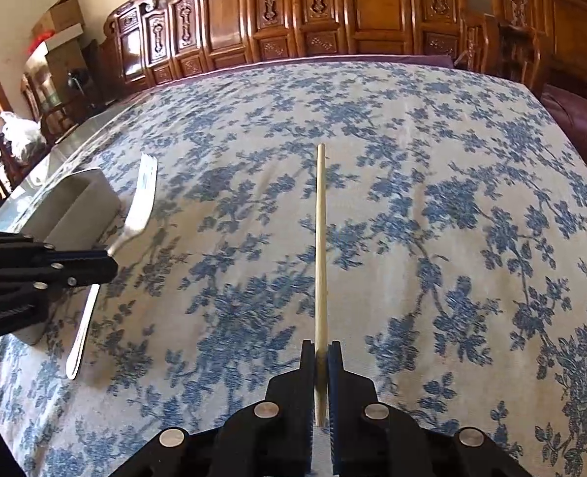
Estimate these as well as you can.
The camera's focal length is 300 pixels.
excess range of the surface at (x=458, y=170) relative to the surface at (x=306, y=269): 4.8 centimeters.
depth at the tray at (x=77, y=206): 26.0 centimeters.
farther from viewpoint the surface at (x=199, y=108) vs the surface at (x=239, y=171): The surface at (x=199, y=108).
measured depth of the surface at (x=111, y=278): 18.5 centimeters.
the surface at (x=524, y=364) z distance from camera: 12.5 centimeters.
